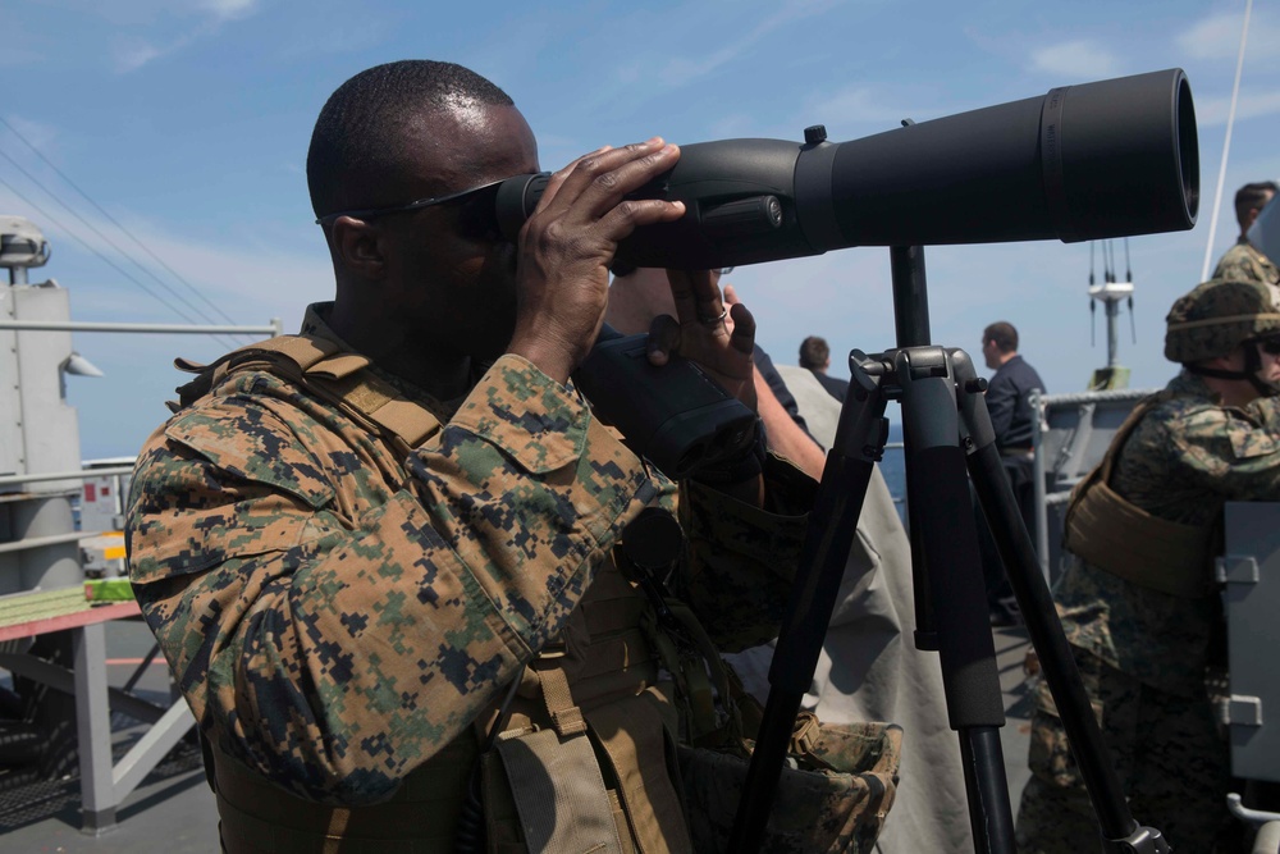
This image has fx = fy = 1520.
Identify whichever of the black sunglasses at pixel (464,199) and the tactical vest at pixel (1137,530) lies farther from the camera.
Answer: The farther one is the tactical vest.
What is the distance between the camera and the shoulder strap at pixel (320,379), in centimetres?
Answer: The depth is 106.1 centimetres.
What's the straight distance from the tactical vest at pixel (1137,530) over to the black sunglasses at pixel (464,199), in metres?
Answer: approx 1.234 metres
